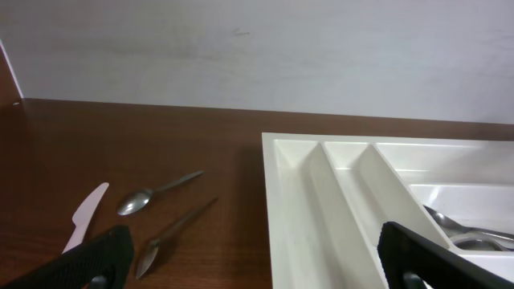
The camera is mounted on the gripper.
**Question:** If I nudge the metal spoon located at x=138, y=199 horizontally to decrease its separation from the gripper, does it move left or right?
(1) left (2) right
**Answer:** (2)

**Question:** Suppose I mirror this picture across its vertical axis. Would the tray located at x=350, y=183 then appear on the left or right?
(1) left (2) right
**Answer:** (1)

